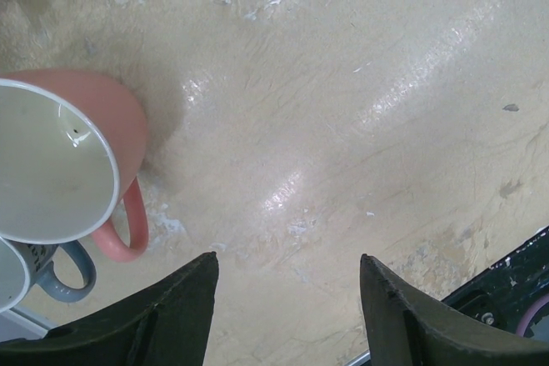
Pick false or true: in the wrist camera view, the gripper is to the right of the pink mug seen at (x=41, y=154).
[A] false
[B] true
[B]

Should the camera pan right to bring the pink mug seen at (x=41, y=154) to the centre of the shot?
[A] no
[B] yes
[A]

